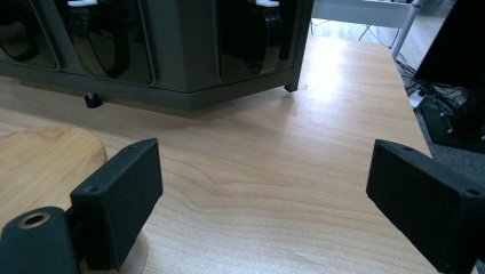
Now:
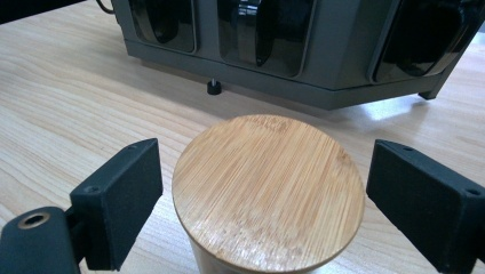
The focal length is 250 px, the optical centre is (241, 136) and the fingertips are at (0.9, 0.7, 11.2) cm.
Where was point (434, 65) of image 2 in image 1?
[263, 63]
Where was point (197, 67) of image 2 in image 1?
[69, 83]
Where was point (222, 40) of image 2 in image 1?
[76, 55]
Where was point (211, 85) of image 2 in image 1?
[88, 98]
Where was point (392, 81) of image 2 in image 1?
[244, 79]
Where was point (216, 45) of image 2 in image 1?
[76, 59]
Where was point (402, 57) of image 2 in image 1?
[236, 57]
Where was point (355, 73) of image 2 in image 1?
[204, 75]
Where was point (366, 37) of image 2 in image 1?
[201, 39]
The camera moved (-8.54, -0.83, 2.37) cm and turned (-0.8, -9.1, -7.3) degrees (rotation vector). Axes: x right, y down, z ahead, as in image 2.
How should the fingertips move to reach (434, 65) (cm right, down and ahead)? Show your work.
Same point in image 1: (263, 63)
Lens distortion: small
With the camera's turn undone = (263, 63) rotated by (0.8, 9.1, 7.3) degrees = (314, 63)
Shift in x = 314 − 434 = -120 px
Pixels from centre = 314 − 241 = 73 px
Depth = (focal length × move right − pixels from centre × move ahead) ÷ shift = (250 × (-8.54) − 73 × 2.37) ÷ (-120) = (-2135 − 173.01) ÷ (-120) = -2308.01 ÷ (-120) = 19.2 cm
Right of the camera ≈ 15.0 cm
Down from the camera ≈ -5.5 cm
Offset = (right, down, depth) − fingertips = (15.0, -5.5, 19.2) − (0.9, 0.7, 11.2) = (14.1, -6.2, 8.0) cm
Between the fingers? no
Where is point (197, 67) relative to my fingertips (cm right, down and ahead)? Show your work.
Same point in image 1: (69, 83)
Lens distortion: small
With the camera's turn undone = (69, 83) rotated by (0.8, 9.1, 7.3) degrees = (129, 67)
Shift in x = 129 − 197 = -68 px
Pixels from centre = 129 − 241 = -112 px
Depth = (focal length × move right − pixels from centre × move ahead) ÷ shift = (250 × (-8.54) − (-112) × 2.37) ÷ (-68) = (-2135 − (-265.44)) ÷ (-68) = -1869.56 ÷ (-68) = 27.5 cm
Right of the camera = (x − centre x) × depth ÷ focal length = (197 − 241) × 27.5 ÷ 250 = -4.8 cm
Down from the camera = (y − centre y) × depth ÷ focal length = (67 − 136) × 27.5 ÷ 250 = -7.6 cm
Offset = (right, down, depth) − fingertips = (-4.8, -7.6, 27.5) − (0.9, 0.7, 11.2) = (-5.7, -8.3, 16.3) cm
Between the fingers? no
